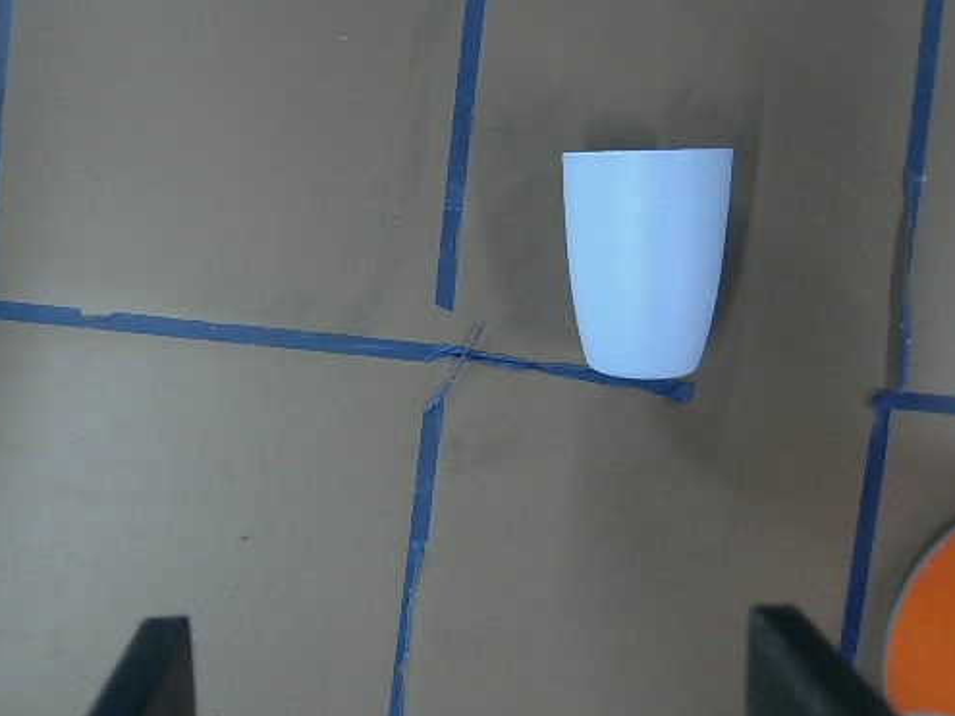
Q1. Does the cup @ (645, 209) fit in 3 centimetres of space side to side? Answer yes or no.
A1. No

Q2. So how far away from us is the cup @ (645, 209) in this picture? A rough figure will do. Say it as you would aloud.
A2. Forty centimetres

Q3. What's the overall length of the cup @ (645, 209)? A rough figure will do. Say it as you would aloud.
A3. Ten centimetres

